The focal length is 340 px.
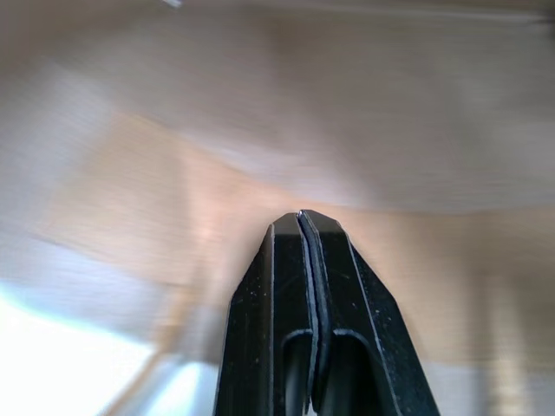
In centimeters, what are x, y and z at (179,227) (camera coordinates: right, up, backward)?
(-2.6, -0.6, -9.8)

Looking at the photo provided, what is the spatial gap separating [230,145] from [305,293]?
64mm

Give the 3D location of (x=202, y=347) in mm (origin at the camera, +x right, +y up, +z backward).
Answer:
(-17, -34, -81)

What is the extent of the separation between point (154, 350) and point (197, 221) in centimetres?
3.6

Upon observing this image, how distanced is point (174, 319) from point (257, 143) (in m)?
0.060

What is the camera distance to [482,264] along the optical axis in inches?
3.62

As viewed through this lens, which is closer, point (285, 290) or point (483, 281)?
point (285, 290)

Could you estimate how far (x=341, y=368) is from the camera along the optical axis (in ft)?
0.201

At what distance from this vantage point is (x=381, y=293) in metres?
0.065

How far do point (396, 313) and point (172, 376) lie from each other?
0.054 metres

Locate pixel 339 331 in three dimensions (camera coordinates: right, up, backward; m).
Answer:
(0.012, -0.023, -0.062)

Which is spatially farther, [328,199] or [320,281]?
[328,199]

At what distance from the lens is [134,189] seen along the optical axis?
3.98 inches

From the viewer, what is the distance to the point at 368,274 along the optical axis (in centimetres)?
7.0

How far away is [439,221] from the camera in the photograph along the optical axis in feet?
0.335

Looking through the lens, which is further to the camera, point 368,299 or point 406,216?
point 406,216

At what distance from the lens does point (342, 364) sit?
6.1 centimetres

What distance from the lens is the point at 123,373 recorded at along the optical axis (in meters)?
0.081

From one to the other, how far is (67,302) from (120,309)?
0.047 ft

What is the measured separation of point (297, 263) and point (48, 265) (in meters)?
0.067

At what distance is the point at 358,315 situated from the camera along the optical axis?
60mm
